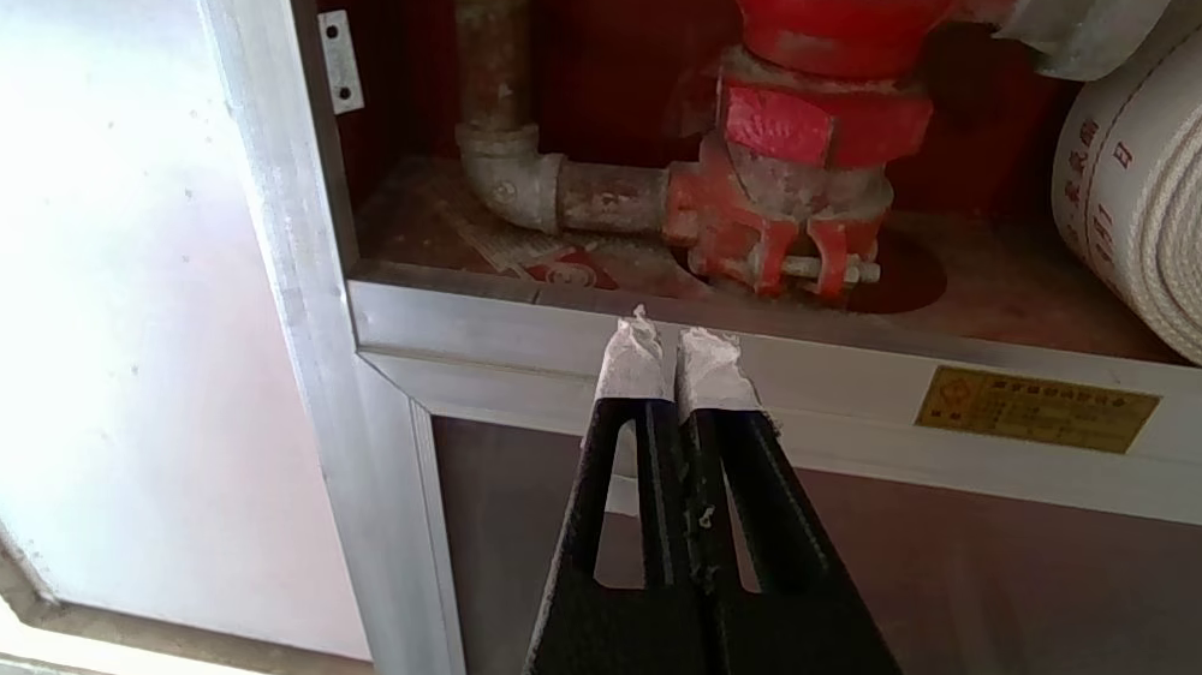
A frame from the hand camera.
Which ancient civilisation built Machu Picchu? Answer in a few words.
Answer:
The Inca
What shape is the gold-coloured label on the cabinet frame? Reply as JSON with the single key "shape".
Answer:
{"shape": "rectangle"}
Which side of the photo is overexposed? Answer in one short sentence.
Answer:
The left side is overexposed.
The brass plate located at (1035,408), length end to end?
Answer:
about 9.0 centimeters
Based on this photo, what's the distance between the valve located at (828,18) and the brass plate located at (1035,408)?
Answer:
about 18.2 centimeters
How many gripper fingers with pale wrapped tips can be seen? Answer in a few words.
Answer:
Two fingers
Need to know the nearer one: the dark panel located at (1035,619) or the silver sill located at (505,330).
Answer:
the silver sill
